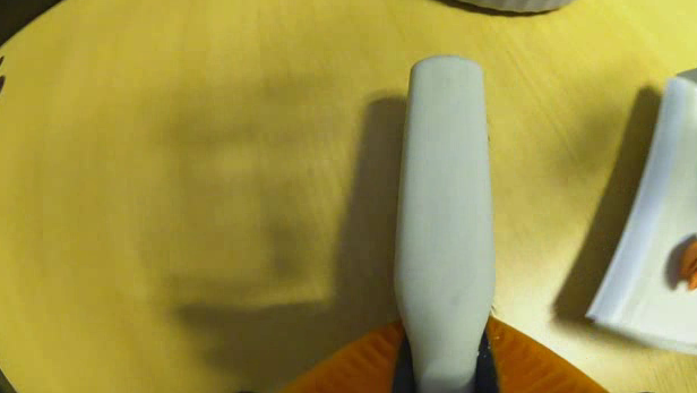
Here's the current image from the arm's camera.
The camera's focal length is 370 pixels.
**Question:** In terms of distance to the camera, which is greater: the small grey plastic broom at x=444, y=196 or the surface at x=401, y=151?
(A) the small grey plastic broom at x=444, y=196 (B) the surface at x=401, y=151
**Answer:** B

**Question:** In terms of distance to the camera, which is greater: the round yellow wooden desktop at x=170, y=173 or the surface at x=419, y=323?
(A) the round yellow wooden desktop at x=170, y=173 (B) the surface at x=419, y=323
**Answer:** A

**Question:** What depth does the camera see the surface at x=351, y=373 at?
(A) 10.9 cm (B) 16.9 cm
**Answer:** A

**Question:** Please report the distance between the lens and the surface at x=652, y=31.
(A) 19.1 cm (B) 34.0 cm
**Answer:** A

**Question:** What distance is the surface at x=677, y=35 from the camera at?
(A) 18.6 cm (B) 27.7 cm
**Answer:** A

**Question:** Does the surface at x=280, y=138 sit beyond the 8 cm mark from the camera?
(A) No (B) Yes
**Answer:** B

